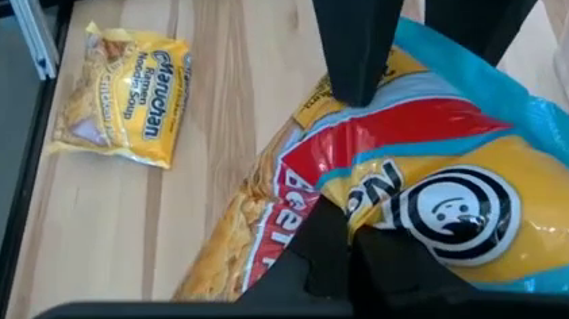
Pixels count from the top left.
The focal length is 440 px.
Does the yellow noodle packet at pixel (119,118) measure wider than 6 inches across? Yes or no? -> No
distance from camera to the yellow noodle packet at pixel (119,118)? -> Approximately 39.2 centimetres
